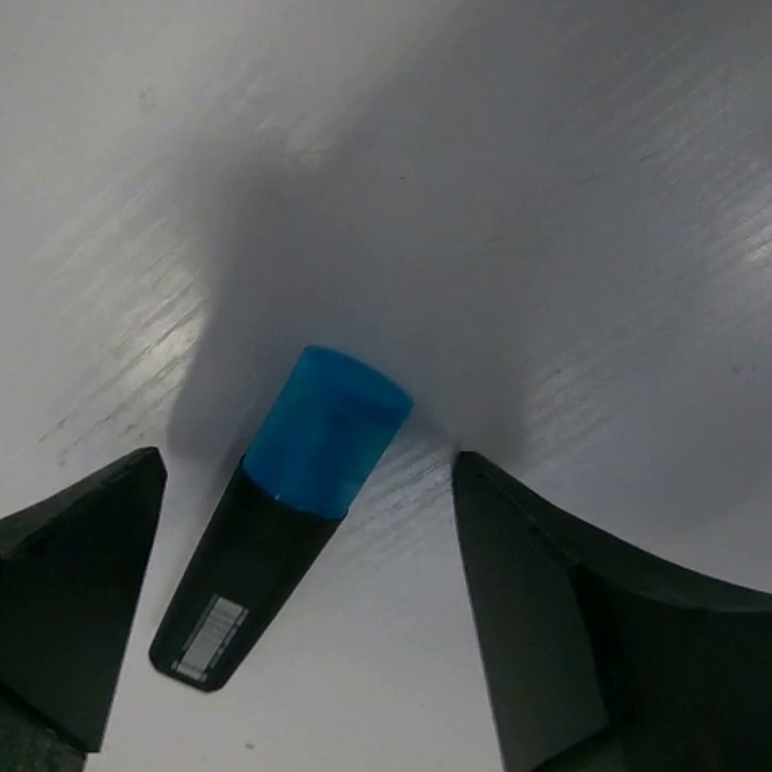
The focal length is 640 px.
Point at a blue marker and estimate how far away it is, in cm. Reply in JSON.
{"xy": [336, 416], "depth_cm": 13.4}
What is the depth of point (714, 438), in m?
0.142
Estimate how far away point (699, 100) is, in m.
0.117
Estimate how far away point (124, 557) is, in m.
0.127
